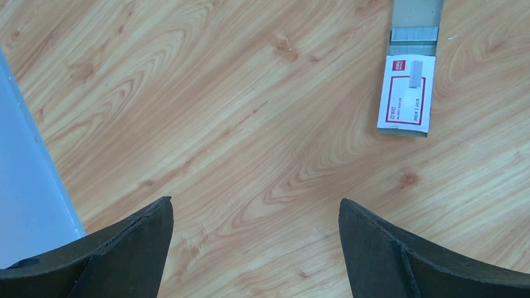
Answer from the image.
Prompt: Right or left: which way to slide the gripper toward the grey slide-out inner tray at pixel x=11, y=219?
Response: Left.

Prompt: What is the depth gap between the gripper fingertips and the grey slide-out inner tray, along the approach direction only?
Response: About 10.9 cm.

